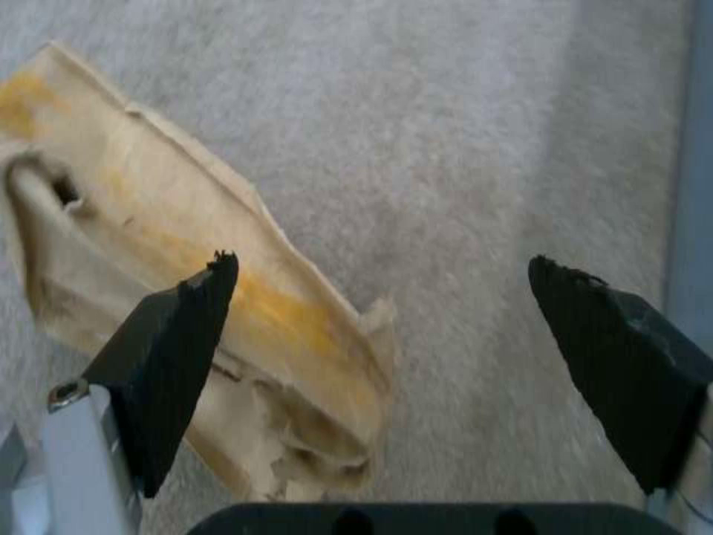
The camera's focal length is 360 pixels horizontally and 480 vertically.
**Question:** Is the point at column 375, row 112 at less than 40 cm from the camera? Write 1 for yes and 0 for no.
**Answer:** 1

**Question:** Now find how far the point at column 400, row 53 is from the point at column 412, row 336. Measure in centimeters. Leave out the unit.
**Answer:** 14.7

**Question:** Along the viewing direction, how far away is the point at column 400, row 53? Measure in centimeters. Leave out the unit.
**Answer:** 24.7

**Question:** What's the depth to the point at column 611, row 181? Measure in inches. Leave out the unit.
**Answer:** 10.9

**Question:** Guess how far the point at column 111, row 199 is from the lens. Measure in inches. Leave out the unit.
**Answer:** 5.4

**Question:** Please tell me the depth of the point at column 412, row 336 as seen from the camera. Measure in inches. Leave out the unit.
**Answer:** 7.8

